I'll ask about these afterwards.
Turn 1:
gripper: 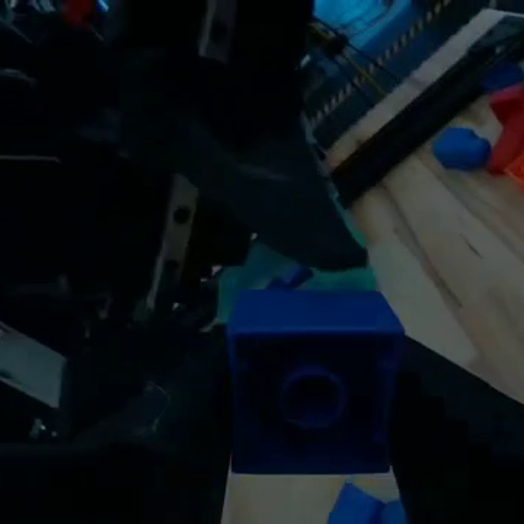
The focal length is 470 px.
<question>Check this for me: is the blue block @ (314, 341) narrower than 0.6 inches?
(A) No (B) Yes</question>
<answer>(A)</answer>
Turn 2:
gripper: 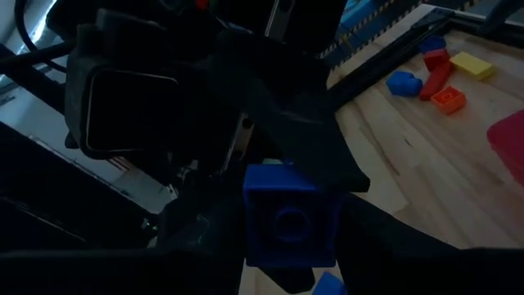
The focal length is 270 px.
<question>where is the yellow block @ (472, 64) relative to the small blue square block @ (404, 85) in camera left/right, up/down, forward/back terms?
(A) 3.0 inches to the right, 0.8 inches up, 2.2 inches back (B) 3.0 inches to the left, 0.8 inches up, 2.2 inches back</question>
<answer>(A)</answer>
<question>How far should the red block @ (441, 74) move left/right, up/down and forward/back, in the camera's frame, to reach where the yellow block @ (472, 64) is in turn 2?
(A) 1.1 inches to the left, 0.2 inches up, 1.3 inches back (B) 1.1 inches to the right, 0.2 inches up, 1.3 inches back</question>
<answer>(B)</answer>
